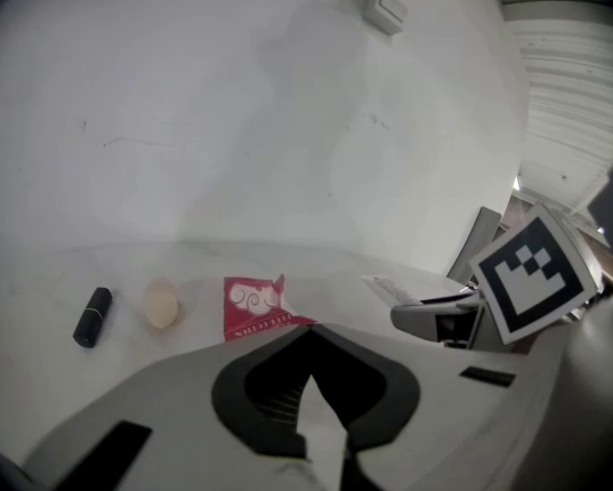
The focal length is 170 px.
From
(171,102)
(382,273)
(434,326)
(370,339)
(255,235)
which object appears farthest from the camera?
(382,273)

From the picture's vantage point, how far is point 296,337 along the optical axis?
87mm

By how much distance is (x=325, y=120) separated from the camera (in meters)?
0.28

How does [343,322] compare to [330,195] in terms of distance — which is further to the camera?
[330,195]

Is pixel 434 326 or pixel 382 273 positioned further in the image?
pixel 382 273

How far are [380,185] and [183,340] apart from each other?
46.9cm

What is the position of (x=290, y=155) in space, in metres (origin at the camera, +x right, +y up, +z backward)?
(-0.028, 0.165, -0.291)

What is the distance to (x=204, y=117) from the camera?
0.681 feet

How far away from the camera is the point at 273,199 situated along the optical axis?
0.32 metres

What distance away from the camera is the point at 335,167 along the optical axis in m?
0.33

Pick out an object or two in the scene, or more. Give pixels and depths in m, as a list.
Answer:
- sponge (162, 304): 0.151 m

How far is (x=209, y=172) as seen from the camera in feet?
0.83

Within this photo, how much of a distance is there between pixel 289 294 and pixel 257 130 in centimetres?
27.1

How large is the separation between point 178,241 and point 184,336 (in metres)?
0.20

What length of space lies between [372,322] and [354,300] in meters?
0.05

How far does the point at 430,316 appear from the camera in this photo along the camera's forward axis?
130 millimetres

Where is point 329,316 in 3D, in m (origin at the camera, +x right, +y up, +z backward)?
(0.032, -0.098, -0.225)

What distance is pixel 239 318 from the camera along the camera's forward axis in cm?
16.6
